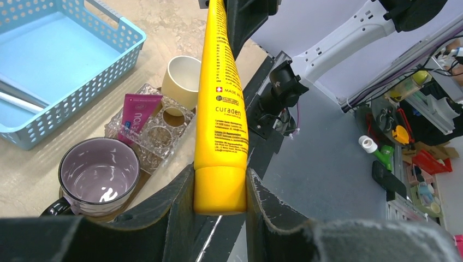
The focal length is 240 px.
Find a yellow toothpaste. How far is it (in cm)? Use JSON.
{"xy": [222, 144], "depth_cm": 12.3}
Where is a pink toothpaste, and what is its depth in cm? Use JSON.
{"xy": [140, 103], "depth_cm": 30.2}
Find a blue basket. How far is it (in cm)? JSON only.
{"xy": [66, 54], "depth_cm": 46.0}
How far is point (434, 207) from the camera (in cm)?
211.6
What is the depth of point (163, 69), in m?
0.558
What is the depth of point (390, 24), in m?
0.409
